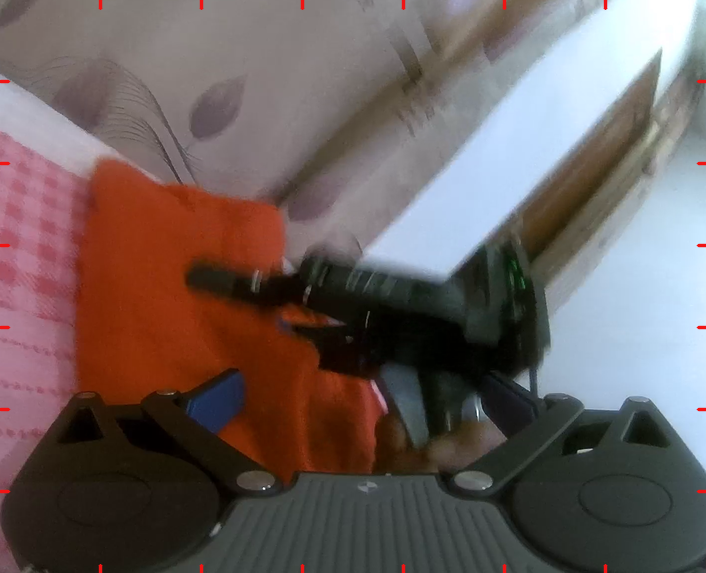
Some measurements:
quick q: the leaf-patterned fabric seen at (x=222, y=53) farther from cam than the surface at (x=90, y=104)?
yes

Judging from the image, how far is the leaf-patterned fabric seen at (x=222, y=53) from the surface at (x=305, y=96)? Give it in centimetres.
Just about 12 cm.

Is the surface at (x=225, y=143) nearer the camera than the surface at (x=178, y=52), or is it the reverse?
The nearer one is the surface at (x=178, y=52).

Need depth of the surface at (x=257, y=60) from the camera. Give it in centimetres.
The camera is 33 cm from the surface at (x=257, y=60).

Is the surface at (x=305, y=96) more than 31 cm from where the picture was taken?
yes

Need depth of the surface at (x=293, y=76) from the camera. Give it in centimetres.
I'd estimate 37 cm.

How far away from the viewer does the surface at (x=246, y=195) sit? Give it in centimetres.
Approximately 45 cm.

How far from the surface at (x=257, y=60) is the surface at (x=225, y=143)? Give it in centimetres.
About 10 cm apart.

